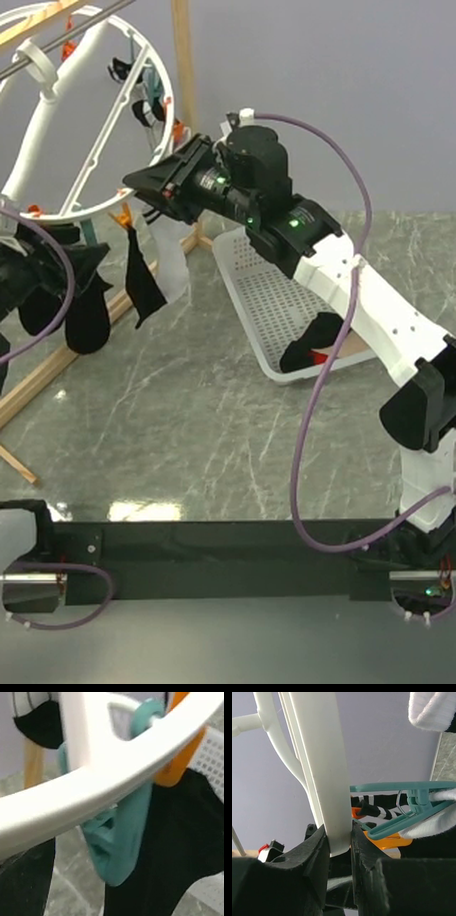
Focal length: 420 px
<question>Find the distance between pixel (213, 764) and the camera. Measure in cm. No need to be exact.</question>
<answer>67 centimetres</answer>
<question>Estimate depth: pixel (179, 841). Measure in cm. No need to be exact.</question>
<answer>22 centimetres</answer>
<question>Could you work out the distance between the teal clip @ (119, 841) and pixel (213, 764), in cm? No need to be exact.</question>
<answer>55 centimetres</answer>
